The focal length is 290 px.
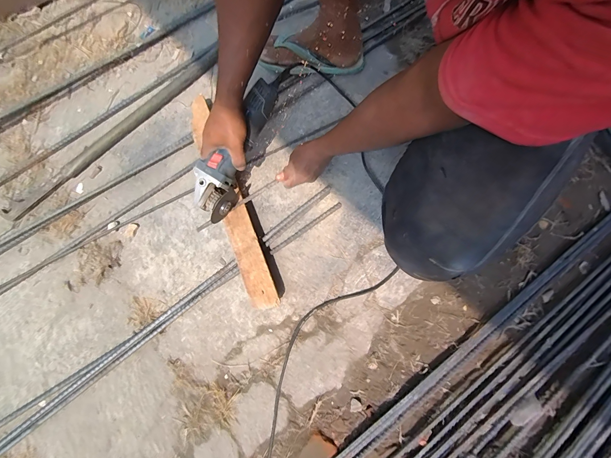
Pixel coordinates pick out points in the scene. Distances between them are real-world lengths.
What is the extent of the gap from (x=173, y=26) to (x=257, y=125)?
0.453 m

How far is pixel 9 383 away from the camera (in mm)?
605

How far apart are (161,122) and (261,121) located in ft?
1.011

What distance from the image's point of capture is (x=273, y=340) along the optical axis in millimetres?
612

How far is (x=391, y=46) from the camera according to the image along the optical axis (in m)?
0.755

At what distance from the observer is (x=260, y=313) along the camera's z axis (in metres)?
0.622

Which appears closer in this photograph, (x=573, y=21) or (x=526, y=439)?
(x=573, y=21)

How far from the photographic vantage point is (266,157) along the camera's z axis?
69.5 centimetres

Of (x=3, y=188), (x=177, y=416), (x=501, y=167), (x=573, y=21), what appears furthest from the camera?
(x=3, y=188)

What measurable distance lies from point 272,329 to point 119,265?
0.371m

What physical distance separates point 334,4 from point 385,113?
364 mm

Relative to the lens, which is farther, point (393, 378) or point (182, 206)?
point (182, 206)

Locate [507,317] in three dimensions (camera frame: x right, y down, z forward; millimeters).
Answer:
(438, 193, 626)

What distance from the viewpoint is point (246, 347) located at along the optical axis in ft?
2.000

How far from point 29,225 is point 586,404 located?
1.277 metres

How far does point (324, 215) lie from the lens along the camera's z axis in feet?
2.146

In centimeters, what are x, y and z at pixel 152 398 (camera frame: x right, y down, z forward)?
(-31.6, 34.9, 59.4)

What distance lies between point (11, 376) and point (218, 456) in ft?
1.538

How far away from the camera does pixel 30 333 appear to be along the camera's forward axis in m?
0.621

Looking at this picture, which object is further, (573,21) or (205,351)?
(205,351)

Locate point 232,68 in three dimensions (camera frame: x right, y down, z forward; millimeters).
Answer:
(-112, -247, 444)

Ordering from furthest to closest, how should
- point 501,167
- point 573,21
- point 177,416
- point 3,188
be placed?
point 3,188 > point 177,416 > point 501,167 > point 573,21

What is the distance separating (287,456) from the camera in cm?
56.6
